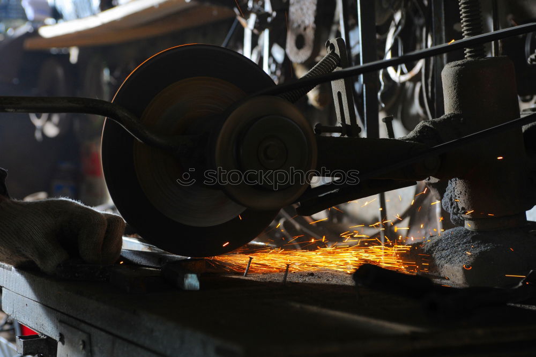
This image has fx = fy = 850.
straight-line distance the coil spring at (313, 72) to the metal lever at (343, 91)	0.13m.
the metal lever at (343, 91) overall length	0.16m.
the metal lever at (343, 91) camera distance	1.39m.
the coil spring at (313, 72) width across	0.03m.
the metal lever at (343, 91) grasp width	0.03m.
